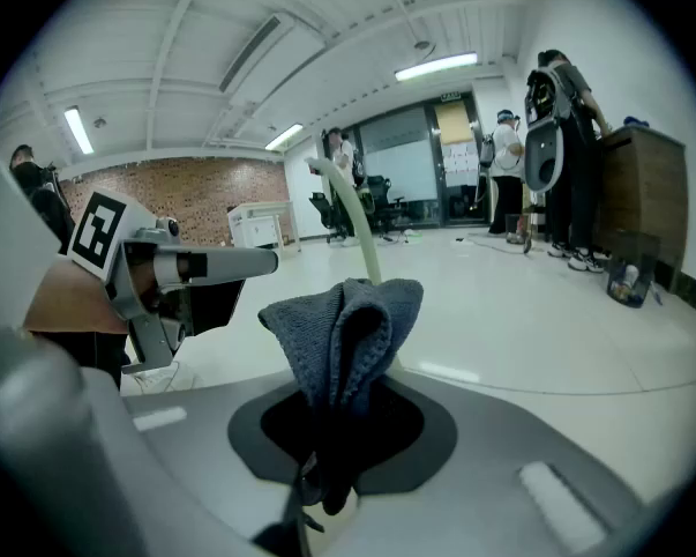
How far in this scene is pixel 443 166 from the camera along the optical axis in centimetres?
263.8

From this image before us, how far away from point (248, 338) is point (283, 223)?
4.339 metres

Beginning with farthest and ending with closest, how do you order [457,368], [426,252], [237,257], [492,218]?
[492,218] > [426,252] > [457,368] > [237,257]

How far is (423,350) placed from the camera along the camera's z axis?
1.191 feet

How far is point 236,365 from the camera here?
394 mm

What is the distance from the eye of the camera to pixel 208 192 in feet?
9.582

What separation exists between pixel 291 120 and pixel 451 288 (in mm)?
4465

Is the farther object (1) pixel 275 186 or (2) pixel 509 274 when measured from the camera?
(1) pixel 275 186

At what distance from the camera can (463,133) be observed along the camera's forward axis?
2.192 metres

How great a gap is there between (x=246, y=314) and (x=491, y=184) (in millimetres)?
3604

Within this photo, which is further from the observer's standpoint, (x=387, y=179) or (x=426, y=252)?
(x=387, y=179)

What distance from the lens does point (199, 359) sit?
40.7 centimetres

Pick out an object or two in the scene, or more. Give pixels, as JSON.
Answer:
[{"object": "dark blue cloth", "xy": [342, 326]}]

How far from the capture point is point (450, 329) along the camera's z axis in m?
0.408

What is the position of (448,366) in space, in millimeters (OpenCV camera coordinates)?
(203, 179, 303)

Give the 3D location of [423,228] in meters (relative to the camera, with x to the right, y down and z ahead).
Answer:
(1.475, -0.992, 3.217)

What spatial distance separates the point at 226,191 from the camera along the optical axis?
324.1cm

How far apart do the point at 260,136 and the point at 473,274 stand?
16.021ft
